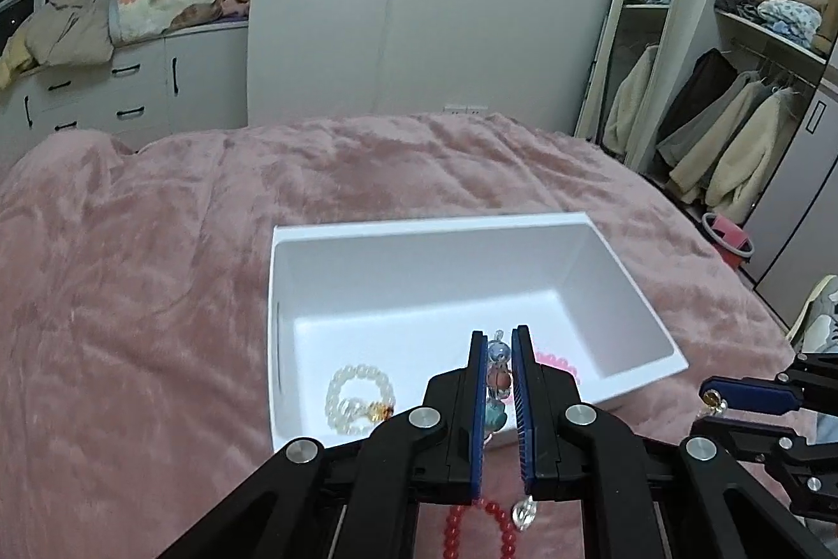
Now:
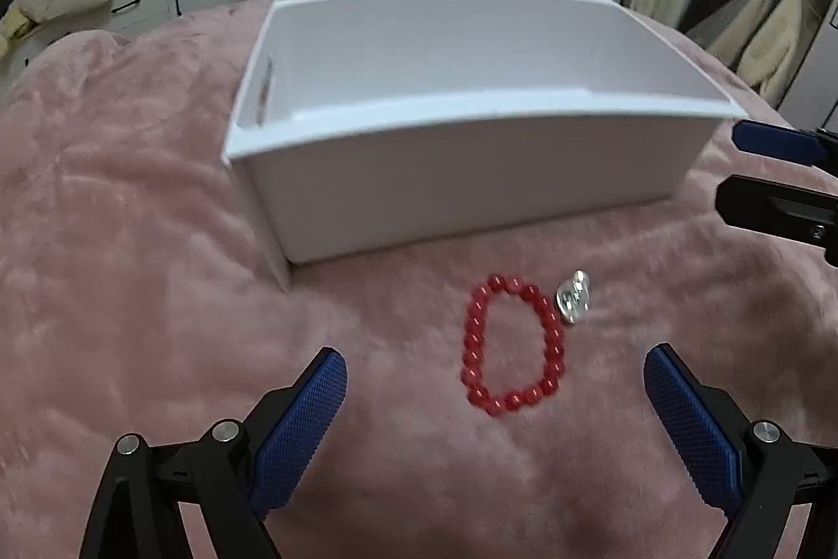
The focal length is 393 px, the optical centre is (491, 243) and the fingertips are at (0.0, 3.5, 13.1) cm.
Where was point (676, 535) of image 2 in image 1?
out of view
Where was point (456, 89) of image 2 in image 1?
[440, 302]
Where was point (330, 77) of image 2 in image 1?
[329, 297]
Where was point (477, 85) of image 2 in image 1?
[458, 298]
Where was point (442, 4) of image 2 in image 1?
[433, 242]
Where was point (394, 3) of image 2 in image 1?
[390, 242]
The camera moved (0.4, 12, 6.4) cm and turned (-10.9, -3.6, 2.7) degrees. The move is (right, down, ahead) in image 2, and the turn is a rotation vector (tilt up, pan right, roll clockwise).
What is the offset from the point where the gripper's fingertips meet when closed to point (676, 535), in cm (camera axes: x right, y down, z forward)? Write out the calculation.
In image 1: out of view, so can't triangulate
Depth ~ 13.3 cm
Right of the camera ~ 8.8 cm
Down from the camera ~ 13.9 cm
Offset = (right, down, depth) - fingertips = (8.8, 13.9, 13.3) - (0.0, 3.5, 13.1) = (8.8, 10.4, 0.2) cm
Would the fingertips close on that exact spot? no
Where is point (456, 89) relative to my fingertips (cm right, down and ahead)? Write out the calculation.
In image 1: (440, 302)
Lens distortion: too large to triangulate
Depth ~ 32.1 cm
Right of the camera ~ -3.1 cm
Down from the camera ~ -13.4 cm
Offset = (right, down, depth) - fingertips = (-3.1, -13.4, 32.1) - (0.0, 3.5, 13.1) = (-3.1, -16.9, 19.0) cm
Would the fingertips close on that exact spot? no
